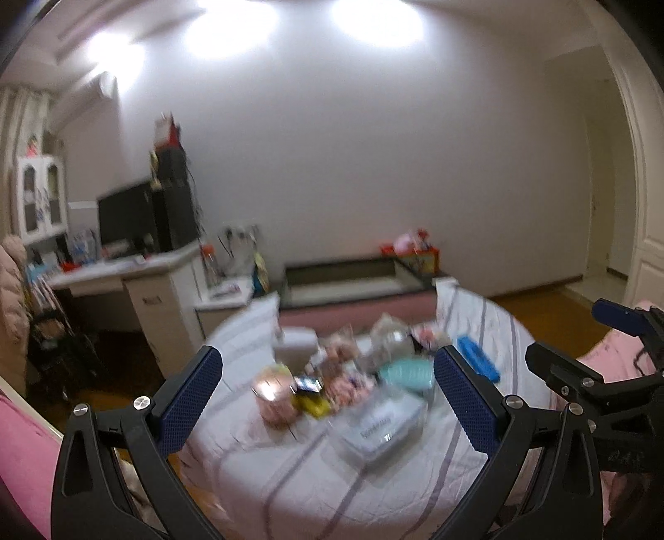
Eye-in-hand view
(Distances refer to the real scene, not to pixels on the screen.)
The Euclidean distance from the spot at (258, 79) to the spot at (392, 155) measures 1.0 metres.
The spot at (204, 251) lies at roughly 1.4 metres from the camera.
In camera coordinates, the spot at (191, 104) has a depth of 1.2 metres.
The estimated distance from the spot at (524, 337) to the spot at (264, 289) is 1.3 metres.
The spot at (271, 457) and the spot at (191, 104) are 1.8 metres apart.
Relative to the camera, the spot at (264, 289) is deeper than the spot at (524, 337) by 1.1 metres.
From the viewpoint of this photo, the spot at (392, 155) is 1.5 metres away.
